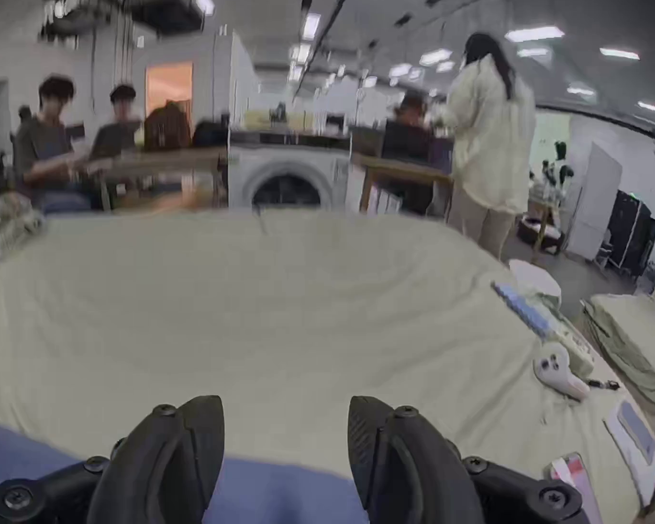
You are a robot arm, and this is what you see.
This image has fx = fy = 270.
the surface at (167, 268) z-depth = 485 millimeters.
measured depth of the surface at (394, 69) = 6541 millimeters.
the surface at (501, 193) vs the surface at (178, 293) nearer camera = The surface at (178, 293).
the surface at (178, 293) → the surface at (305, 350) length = 247 millimeters.
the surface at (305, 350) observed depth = 353 millimeters.
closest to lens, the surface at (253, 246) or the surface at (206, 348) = The surface at (206, 348).
